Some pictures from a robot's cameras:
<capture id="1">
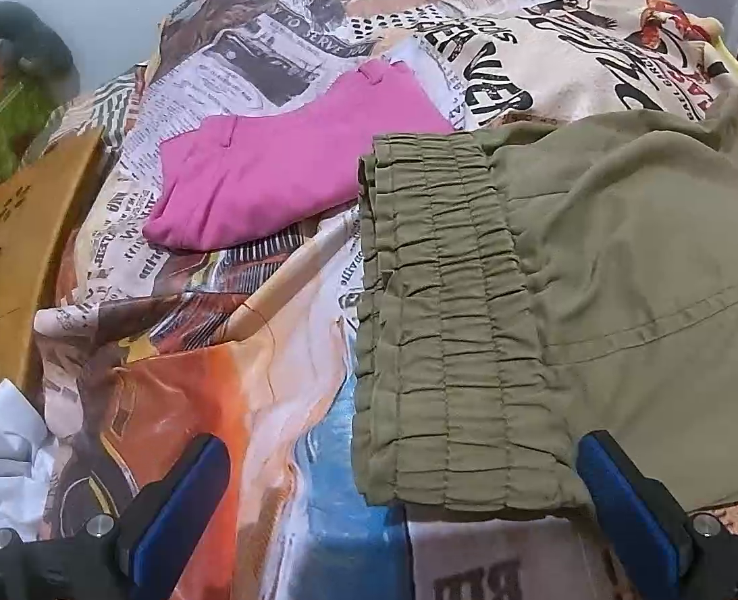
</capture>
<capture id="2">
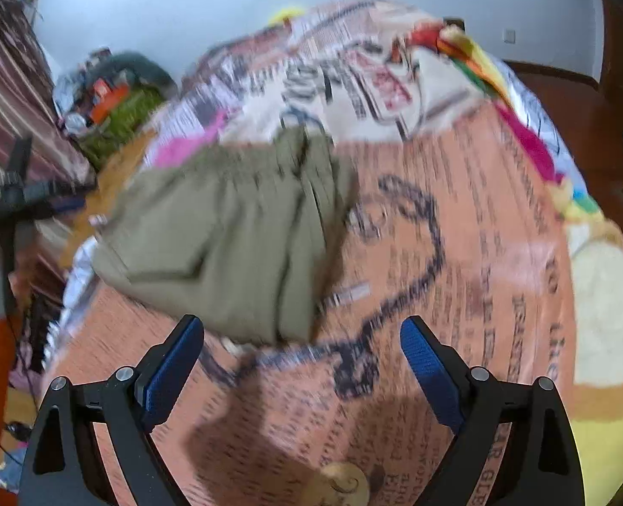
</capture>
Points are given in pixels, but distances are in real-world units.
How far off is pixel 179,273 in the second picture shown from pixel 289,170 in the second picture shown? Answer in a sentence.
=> The vector from pixel 289,170 in the second picture shown to pixel 179,273 in the second picture shown has a length of 11.2 cm.
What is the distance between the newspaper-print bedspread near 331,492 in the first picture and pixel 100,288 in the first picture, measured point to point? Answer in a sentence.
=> The segment joining the newspaper-print bedspread near 331,492 in the first picture and pixel 100,288 in the first picture has a length of 23.0 cm.
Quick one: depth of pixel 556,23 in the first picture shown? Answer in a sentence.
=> From where the picture was taken, pixel 556,23 in the first picture shown is about 31.5 cm away.
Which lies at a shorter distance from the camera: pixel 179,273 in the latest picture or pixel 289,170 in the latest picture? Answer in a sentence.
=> Comparing how far pixel 179,273 in the latest picture and pixel 289,170 in the latest picture are from the camera, the nearer is pixel 179,273 in the latest picture.
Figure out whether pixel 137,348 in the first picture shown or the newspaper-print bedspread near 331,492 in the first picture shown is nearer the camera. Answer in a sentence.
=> Of the newspaper-print bedspread near 331,492 in the first picture shown and pixel 137,348 in the first picture shown, nearest the camera position is the newspaper-print bedspread near 331,492 in the first picture shown.
